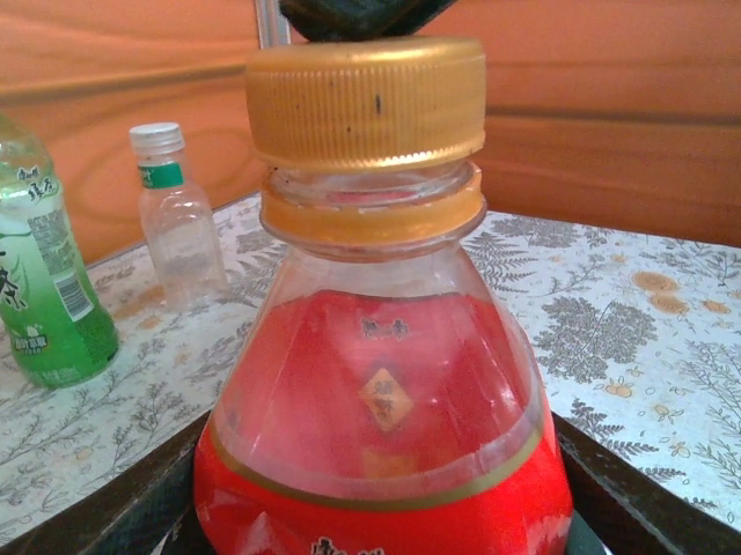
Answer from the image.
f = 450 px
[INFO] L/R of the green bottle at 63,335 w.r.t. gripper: left
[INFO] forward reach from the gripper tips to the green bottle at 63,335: 19 cm
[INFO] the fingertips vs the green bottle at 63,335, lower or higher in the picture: lower
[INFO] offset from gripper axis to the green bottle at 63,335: left 22 cm, down 11 cm
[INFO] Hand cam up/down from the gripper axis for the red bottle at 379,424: up
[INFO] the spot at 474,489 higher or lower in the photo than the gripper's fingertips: lower
